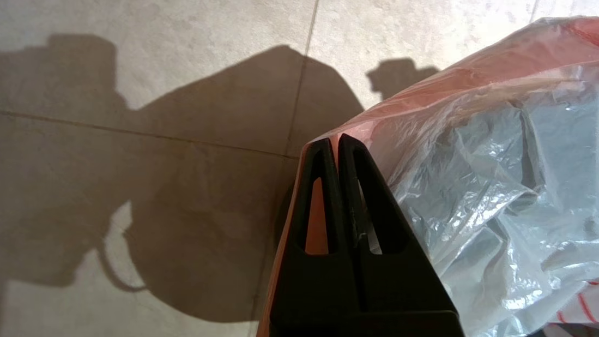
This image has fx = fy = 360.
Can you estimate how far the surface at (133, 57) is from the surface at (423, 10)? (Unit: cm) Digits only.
33.4
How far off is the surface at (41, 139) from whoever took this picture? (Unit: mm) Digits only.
334
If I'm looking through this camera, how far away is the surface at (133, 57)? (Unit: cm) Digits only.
34.4
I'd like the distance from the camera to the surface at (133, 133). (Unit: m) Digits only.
0.357
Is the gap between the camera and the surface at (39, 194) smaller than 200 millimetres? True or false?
False
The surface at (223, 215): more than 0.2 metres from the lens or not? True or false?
True
